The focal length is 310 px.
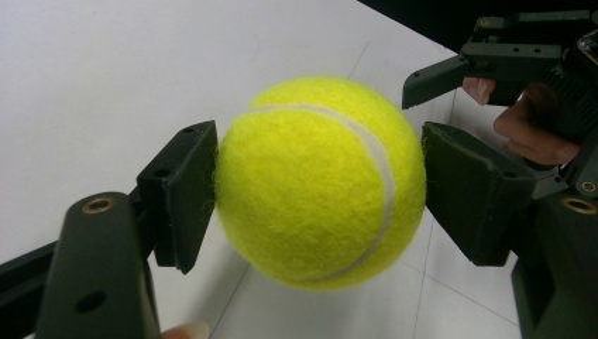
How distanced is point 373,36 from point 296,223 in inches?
10.53

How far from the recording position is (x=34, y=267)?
66 millimetres

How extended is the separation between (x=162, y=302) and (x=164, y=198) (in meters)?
0.081

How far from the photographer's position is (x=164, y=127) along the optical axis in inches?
6.98

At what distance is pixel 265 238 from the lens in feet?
0.294

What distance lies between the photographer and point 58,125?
159 millimetres

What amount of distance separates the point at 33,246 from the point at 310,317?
0.416 feet

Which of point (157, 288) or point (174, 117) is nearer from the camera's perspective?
point (157, 288)

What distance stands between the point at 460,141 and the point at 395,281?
0.107 metres

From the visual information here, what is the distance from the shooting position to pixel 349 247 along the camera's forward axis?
87mm

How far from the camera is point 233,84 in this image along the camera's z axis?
0.211m

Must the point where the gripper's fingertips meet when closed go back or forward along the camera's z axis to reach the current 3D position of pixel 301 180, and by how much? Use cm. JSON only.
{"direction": "back", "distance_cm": 2.4}

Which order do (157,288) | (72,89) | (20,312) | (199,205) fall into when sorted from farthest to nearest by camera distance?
(72,89) → (157,288) → (199,205) → (20,312)

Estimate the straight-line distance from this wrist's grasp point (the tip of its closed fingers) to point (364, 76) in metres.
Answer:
0.176

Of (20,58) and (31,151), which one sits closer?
(31,151)

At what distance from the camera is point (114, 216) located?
68 mm

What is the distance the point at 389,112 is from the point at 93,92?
0.169 metres

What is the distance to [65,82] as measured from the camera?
173 millimetres

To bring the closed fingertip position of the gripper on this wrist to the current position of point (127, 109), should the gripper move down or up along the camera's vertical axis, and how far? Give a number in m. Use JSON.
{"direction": "up", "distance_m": 0.030}

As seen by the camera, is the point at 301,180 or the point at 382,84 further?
the point at 382,84

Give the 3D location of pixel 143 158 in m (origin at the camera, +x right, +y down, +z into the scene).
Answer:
(-0.084, -0.006, 0.164)

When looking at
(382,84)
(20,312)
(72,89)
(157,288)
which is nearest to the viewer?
(20,312)

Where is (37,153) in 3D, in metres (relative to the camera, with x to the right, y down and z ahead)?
(-0.128, -0.008, 0.149)

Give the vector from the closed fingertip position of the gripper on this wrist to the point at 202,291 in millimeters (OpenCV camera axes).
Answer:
(-49, 60, 32)

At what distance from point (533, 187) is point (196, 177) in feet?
0.286

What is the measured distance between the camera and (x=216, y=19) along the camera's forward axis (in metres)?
0.242

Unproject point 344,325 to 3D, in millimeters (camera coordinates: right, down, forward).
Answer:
(23, 77, 151)
